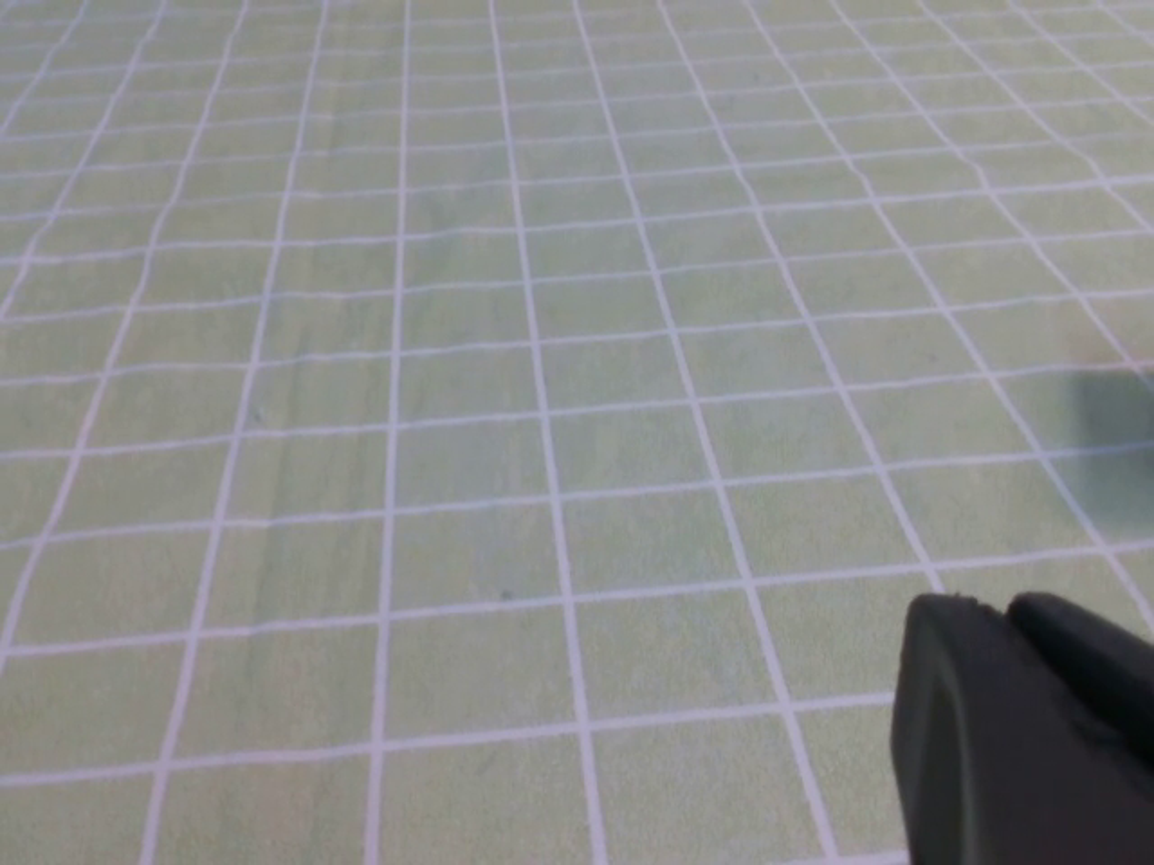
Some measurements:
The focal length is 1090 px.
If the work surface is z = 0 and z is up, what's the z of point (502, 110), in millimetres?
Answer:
0
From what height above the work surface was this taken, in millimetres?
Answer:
214
